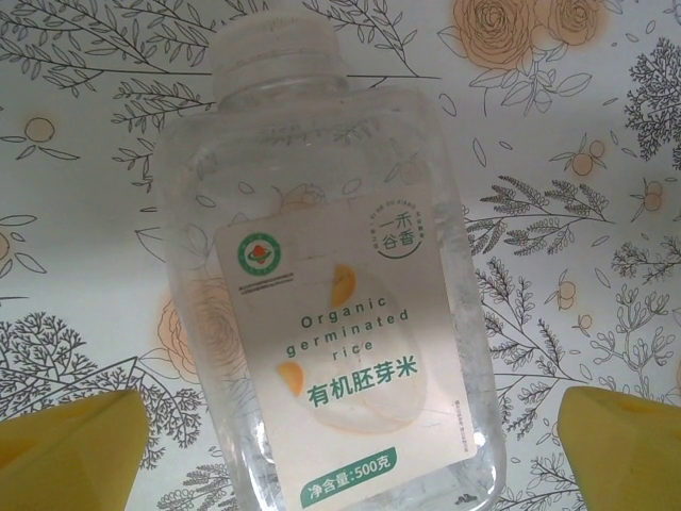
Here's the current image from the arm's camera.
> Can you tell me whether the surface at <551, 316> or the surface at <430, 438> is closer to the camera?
the surface at <430, 438>
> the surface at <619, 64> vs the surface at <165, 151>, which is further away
the surface at <619, 64>
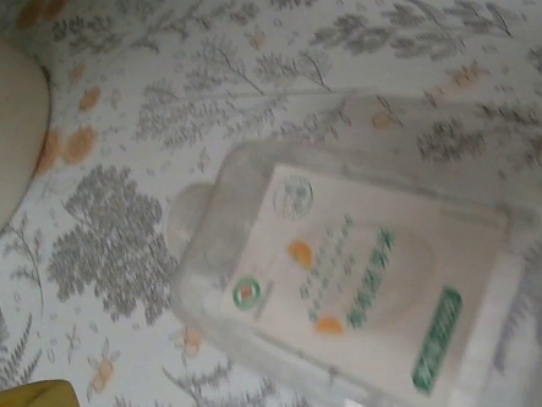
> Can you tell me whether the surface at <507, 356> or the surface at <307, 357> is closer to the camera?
the surface at <507, 356>
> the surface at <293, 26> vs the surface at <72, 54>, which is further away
the surface at <72, 54>
